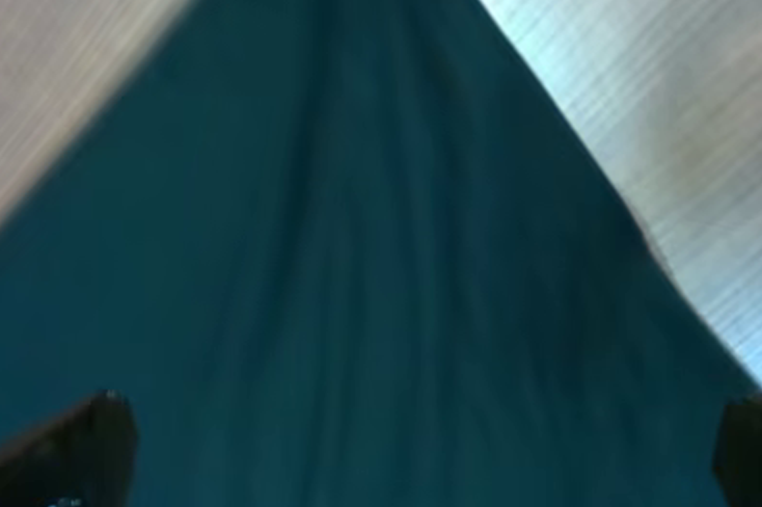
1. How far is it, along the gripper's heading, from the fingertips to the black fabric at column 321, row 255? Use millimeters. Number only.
203
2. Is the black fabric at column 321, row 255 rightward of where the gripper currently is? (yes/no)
No
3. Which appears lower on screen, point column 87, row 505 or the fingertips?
Point column 87, row 505
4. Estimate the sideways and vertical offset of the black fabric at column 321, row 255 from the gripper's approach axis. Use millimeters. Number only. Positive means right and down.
[-54, 88]
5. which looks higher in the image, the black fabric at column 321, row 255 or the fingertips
The black fabric at column 321, row 255
